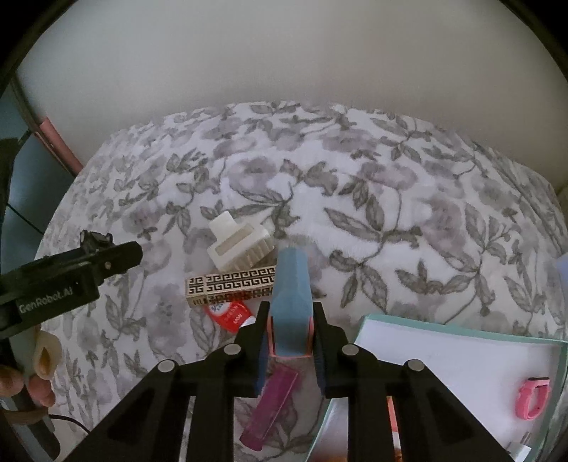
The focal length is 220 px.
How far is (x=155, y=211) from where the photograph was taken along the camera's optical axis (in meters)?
0.249

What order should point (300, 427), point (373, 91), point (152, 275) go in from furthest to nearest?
point (373, 91) → point (152, 275) → point (300, 427)

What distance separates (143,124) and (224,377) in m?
0.669

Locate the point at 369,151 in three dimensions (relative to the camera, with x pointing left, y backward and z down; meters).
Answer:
(-0.101, -0.237, -0.122)

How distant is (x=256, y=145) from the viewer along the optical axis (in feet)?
0.900

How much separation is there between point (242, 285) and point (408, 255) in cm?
14.5

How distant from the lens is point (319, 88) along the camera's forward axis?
0.315 meters

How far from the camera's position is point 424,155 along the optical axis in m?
0.224

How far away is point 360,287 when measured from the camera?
0.567ft

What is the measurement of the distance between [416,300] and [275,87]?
417 mm

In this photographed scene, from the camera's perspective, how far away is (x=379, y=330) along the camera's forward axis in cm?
15.2

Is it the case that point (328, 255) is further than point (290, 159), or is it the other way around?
point (290, 159)

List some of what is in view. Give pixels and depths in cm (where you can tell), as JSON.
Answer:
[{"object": "translucent pink bar", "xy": [272, 405], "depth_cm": 13.5}, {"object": "white holder", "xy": [241, 245], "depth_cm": 17.5}, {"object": "open teal-rimmed box", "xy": [462, 336], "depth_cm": 12.6}, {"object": "red packet", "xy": [231, 316], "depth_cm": 16.0}, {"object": "black key motif", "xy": [231, 286], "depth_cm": 16.0}, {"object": "pink band", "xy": [534, 396]}]

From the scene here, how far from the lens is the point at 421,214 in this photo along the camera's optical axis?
0.185 meters

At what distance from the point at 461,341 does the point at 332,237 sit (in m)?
0.154

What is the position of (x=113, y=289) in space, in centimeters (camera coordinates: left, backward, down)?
(22.5, -21.3, 5.1)

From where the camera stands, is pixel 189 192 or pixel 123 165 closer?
pixel 189 192

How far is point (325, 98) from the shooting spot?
1.076 ft
